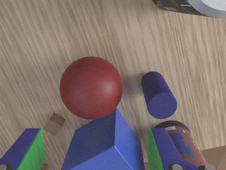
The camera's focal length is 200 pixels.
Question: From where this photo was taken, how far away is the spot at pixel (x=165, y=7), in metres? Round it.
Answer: 0.18 m.

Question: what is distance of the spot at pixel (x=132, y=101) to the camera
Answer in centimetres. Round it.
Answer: 28 cm.

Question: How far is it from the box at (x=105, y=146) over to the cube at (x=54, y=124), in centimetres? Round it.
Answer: 9 cm.

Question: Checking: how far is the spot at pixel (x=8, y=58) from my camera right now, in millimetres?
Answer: 260 mm.

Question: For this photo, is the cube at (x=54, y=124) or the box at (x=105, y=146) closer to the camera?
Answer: The box.

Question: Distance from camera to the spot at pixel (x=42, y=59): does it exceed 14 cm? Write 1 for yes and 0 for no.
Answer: 1

